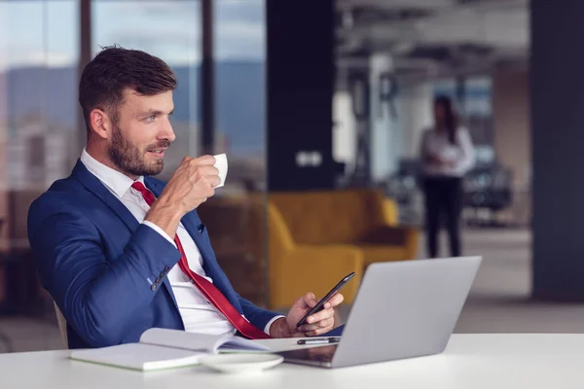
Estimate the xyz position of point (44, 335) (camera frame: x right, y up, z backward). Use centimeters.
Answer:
(-163, -92, -943)

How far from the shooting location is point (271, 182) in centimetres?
1501

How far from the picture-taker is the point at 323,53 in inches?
594

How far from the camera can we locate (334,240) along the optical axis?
1310cm

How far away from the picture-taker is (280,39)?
1487cm

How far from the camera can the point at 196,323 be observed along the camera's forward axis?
11.4ft

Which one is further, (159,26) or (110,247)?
(159,26)

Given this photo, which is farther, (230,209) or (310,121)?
(310,121)

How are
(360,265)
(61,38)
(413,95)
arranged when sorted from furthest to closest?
1. (413,95)
2. (360,265)
3. (61,38)

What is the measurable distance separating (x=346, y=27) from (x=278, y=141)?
940 centimetres

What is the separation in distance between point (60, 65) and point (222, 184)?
6310 millimetres

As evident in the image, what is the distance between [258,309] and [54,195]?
706mm

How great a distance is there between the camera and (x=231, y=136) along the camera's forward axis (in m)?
10.3

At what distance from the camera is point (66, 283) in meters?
3.08

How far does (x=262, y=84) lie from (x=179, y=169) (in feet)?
22.9

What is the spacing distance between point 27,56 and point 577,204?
5.25 meters

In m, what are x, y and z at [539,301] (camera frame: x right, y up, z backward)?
(2.15, -0.93, -12.45)

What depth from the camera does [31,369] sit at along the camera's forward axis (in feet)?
8.59

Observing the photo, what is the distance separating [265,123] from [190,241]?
21.2ft

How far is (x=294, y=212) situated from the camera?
41.9 ft

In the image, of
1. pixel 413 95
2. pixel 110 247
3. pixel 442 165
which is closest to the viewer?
pixel 110 247

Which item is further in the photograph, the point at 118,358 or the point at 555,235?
the point at 555,235

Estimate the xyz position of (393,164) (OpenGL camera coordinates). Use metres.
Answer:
(1.98, 0.58, -27.89)
